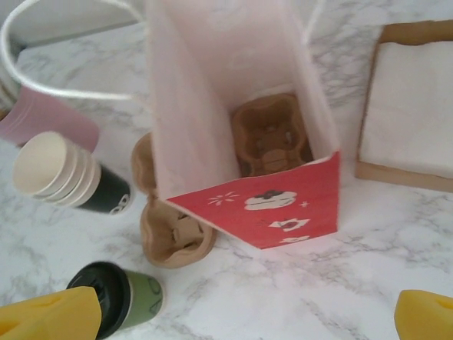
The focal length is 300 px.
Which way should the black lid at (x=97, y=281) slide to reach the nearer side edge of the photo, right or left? left
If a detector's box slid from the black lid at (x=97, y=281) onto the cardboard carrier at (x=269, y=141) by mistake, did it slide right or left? right
